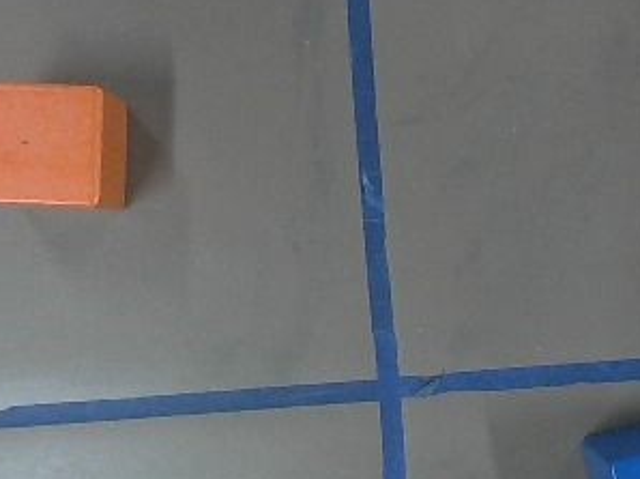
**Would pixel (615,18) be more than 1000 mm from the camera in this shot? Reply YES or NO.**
NO.

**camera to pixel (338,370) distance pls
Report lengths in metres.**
It's about 0.451 m away.

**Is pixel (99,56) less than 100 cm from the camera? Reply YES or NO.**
YES.

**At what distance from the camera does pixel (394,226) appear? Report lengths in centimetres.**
Estimated at 45.1 cm.

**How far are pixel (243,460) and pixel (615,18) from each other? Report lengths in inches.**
I get 10.2 in.

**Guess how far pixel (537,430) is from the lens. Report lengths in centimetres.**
It's 44.8 cm away.

